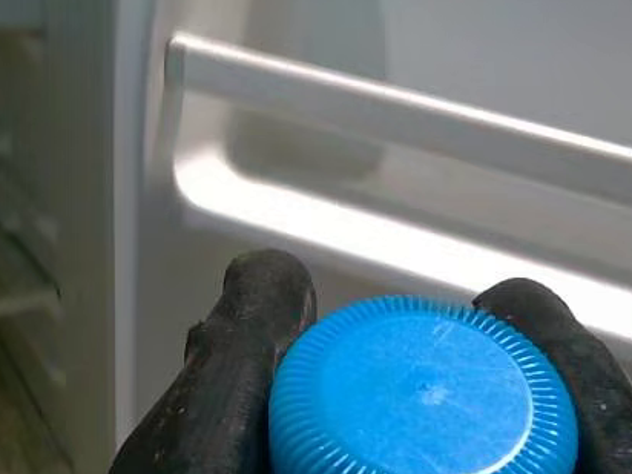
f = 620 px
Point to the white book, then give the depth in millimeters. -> Can't see any white book.
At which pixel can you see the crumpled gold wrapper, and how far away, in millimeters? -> Crumpled gold wrapper not found.
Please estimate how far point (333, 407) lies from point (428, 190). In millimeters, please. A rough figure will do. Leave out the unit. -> 122
